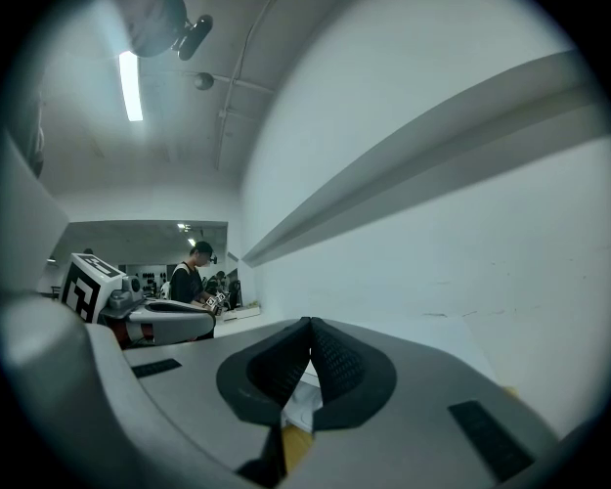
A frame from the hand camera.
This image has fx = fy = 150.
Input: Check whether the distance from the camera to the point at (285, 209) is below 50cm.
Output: No
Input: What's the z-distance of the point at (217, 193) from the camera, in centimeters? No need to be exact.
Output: 213cm
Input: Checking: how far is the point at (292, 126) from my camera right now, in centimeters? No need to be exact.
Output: 70cm
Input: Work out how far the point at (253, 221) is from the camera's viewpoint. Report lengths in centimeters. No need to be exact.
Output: 138cm
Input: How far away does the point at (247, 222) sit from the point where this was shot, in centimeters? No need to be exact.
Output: 163cm
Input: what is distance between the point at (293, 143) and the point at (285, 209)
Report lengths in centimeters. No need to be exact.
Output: 36cm
